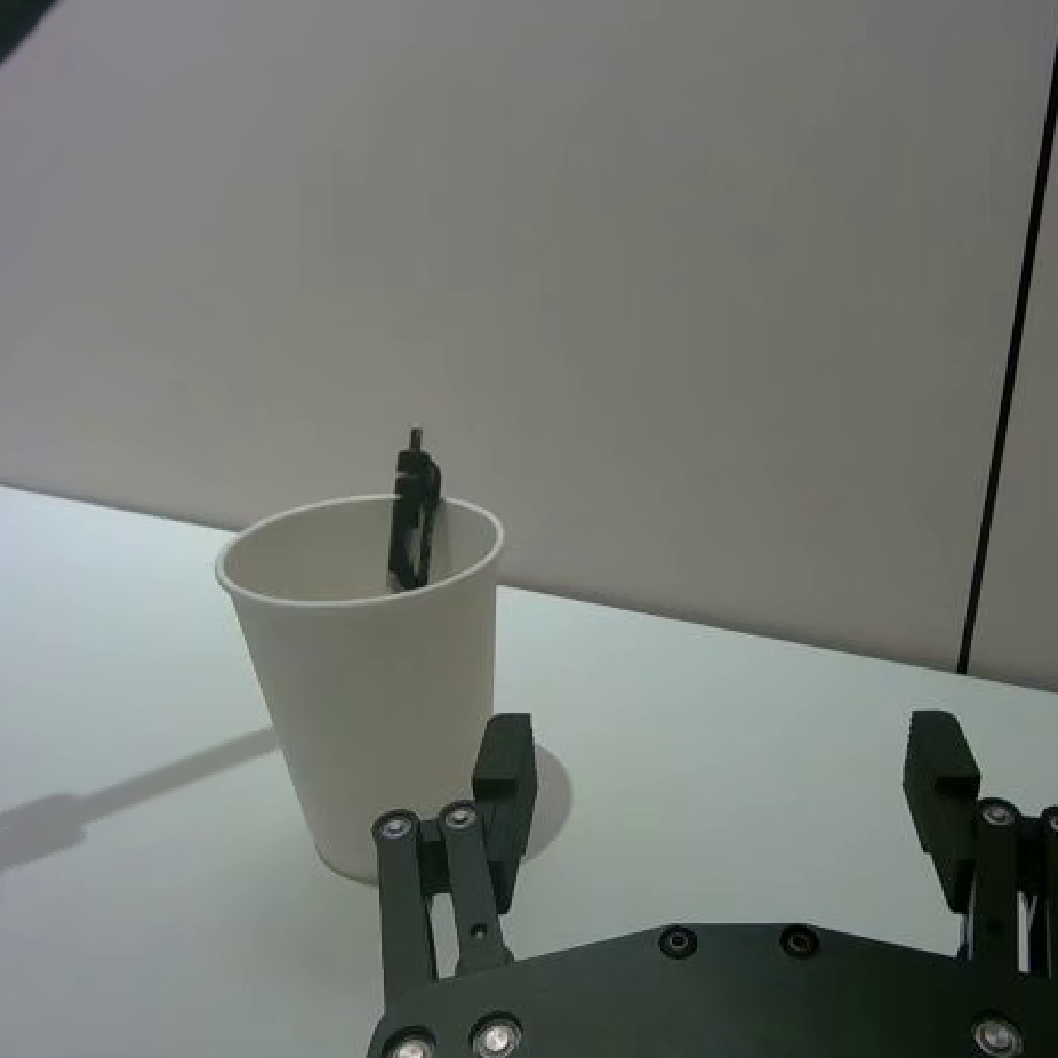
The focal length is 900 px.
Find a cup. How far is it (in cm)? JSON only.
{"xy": [373, 675], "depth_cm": 26.0}
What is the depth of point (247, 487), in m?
0.573
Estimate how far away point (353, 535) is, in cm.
32.0
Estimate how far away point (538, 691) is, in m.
0.418
